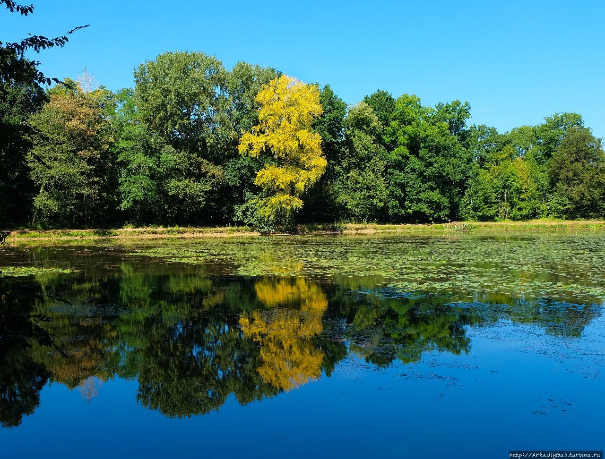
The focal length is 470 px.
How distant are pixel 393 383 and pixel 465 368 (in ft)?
4.98

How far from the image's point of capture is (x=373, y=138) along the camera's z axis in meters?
49.5

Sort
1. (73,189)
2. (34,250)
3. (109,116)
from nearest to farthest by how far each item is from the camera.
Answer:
(34,250)
(73,189)
(109,116)

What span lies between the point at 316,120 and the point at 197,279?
115ft

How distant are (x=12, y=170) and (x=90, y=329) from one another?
560 centimetres

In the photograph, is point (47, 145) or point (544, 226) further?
point (544, 226)

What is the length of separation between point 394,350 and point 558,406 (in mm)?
3072

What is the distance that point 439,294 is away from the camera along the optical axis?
13820 millimetres

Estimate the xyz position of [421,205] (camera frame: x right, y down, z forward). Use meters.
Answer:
(12.86, -2.57, 50.28)

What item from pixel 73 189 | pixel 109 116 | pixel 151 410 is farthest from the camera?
pixel 109 116

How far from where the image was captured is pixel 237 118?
42.2m

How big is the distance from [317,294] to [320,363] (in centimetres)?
583

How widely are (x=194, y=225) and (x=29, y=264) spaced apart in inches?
936

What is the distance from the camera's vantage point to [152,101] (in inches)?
1516

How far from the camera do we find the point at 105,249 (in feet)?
93.5

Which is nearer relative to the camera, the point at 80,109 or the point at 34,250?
the point at 34,250

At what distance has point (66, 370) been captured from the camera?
26.8ft

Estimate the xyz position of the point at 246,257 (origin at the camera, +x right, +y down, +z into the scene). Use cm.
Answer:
(-283, 143, 2375)

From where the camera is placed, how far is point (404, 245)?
97.6 feet

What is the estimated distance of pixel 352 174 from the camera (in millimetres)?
48594

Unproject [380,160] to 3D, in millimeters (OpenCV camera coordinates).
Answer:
(8353, -7388, 50125)

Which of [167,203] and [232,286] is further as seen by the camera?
[167,203]

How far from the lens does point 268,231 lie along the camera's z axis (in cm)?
4138
